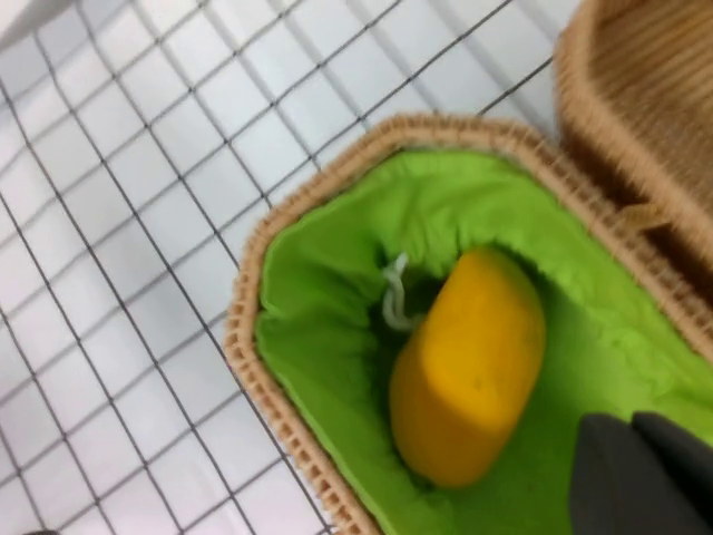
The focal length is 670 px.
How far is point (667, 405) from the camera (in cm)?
31.9
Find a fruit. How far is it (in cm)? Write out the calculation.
Pixel: (464, 376)
Edges: (410, 467), (527, 277)
Size in the image = sqrt((527 - 410)^2 + (467 - 277)^2) = 223 px
True size ≈ 10.7 cm
Depth = focal length * true size / size in the image = 670 * 10.7 / 223 = 32.1 cm
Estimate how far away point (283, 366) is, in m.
0.288
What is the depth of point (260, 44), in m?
0.479
